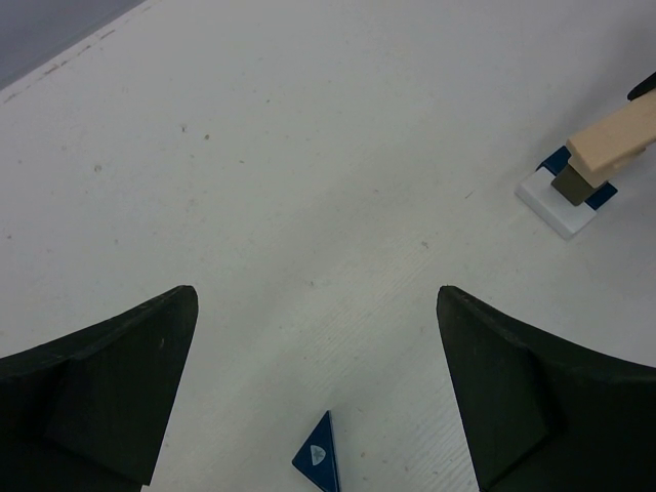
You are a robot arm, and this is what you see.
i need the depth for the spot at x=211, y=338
about 320mm

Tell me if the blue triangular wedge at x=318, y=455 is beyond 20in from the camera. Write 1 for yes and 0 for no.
0

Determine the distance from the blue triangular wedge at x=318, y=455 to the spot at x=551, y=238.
about 257mm

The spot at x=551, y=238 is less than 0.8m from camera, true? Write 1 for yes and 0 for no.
1

